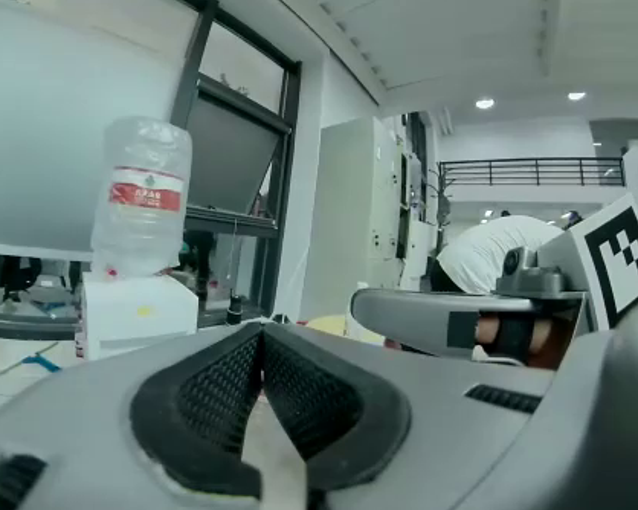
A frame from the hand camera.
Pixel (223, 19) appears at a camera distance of 40 in.
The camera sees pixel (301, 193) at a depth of 64 in.
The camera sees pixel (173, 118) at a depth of 36 in.
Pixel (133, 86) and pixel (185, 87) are 12 in apart.
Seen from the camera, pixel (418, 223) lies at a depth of 80 in.
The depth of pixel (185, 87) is 36 in.
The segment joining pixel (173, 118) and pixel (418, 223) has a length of 80 in.
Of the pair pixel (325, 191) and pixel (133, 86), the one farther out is pixel (325, 191).
